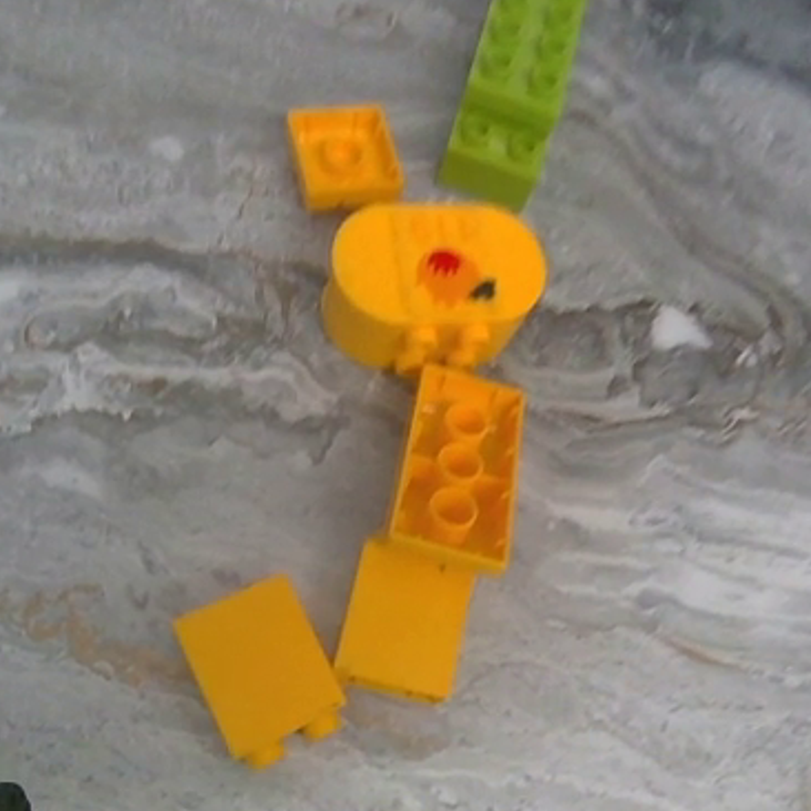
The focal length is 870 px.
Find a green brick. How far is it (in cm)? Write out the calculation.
Pixel: (515, 85)
Endpoints: (468, 72), (563, 102)
Apparent span = √((563 − 468)² + (102 − 72)²) = 100 px
Actual span ≈ 3.2 cm
Depth = focal length × actual span ÷ apparent span = 870 × 3.2 ÷ 100 = 27.8 cm
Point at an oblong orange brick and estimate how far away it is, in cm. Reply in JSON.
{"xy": [457, 466], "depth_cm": 24.5}
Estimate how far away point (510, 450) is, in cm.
24.7
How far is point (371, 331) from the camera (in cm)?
25.0
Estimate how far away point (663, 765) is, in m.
0.251
